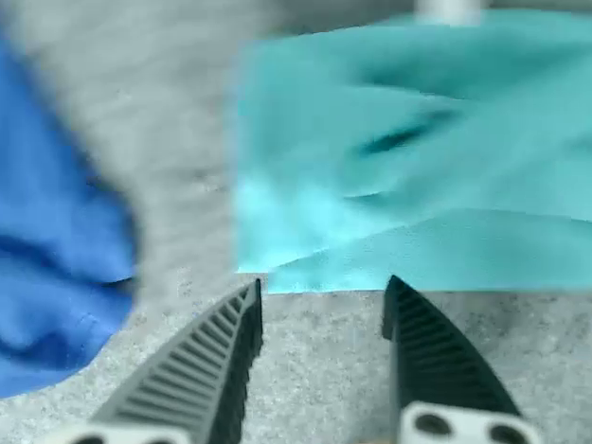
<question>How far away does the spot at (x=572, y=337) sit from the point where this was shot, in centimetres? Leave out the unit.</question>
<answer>22.5</answer>
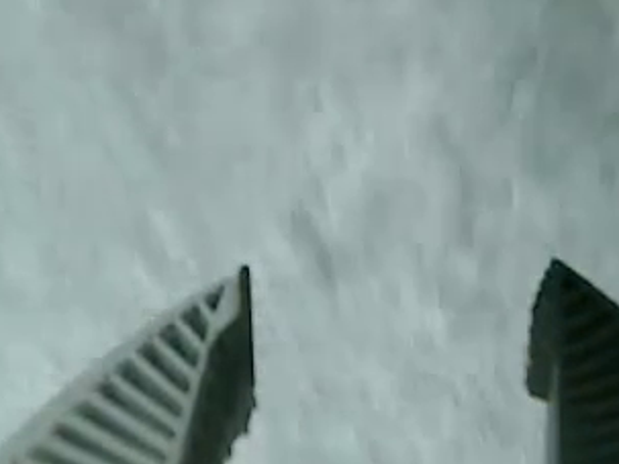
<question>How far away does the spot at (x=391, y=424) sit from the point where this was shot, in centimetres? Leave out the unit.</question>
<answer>24.8</answer>
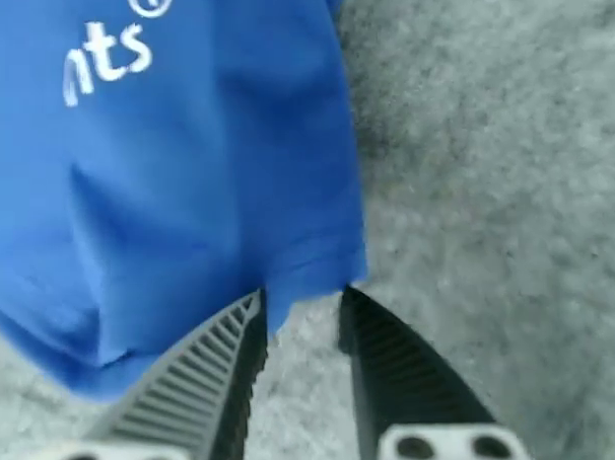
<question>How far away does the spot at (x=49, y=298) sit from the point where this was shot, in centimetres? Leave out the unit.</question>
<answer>16.3</answer>
